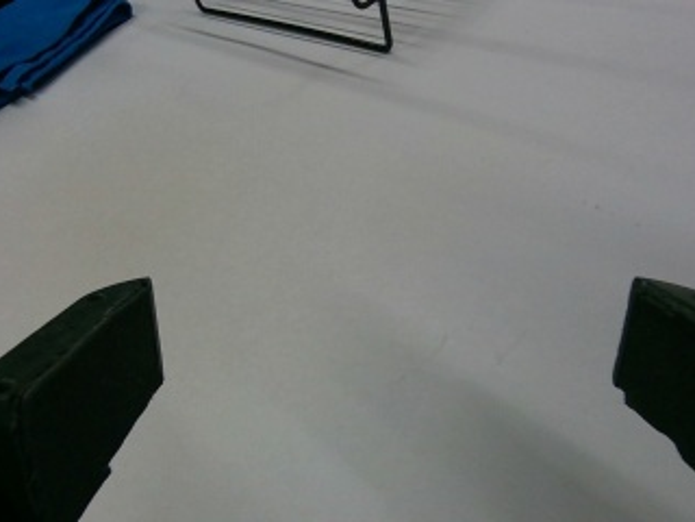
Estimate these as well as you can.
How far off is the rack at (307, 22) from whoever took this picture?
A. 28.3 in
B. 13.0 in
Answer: B
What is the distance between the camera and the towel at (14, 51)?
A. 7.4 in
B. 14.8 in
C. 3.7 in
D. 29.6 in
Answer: B
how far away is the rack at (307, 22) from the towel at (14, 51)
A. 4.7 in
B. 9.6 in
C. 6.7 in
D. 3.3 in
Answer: B
